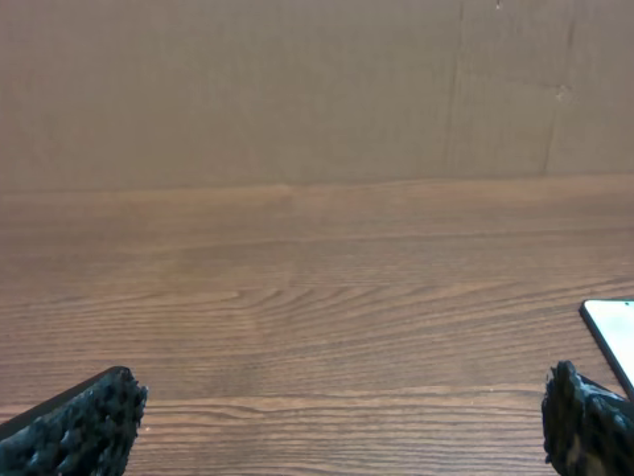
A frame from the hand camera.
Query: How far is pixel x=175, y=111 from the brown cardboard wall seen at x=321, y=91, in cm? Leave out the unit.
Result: 19.9
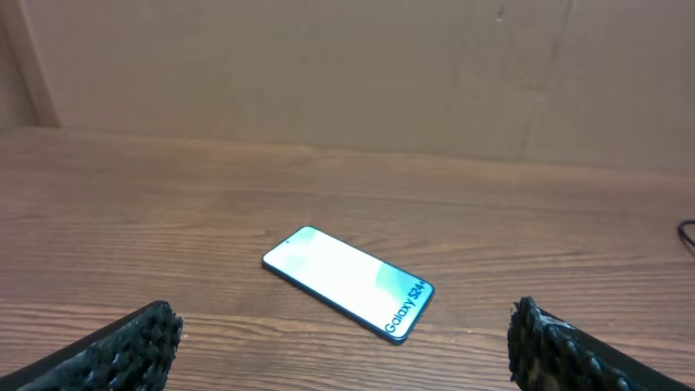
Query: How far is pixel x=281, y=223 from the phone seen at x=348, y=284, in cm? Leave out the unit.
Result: 12.9
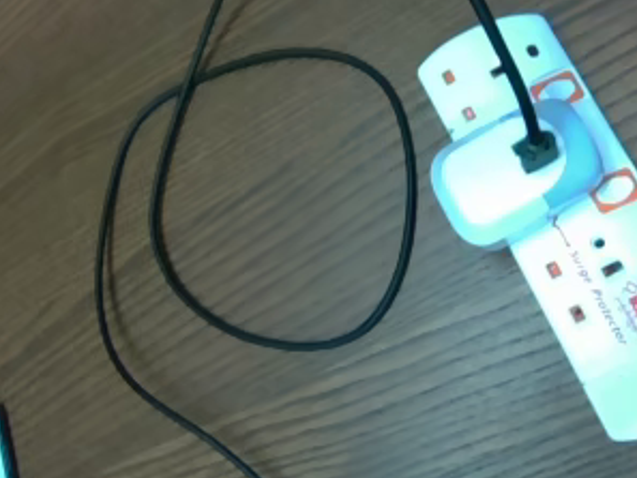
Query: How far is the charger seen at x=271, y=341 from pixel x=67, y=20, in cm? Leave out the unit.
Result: 27.8
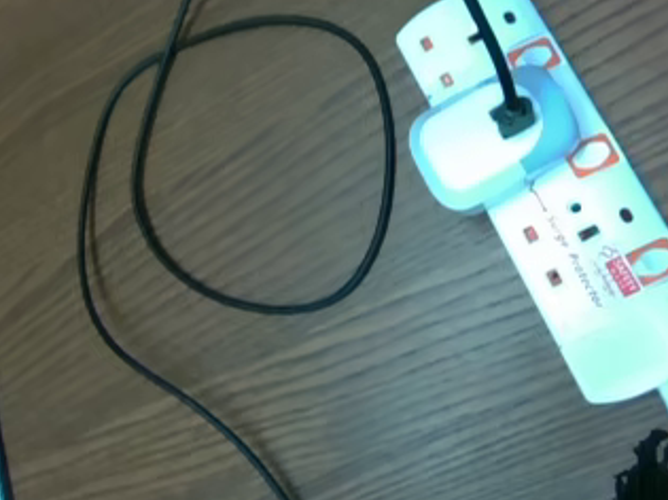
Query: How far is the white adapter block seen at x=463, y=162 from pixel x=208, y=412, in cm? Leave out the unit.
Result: 20.6
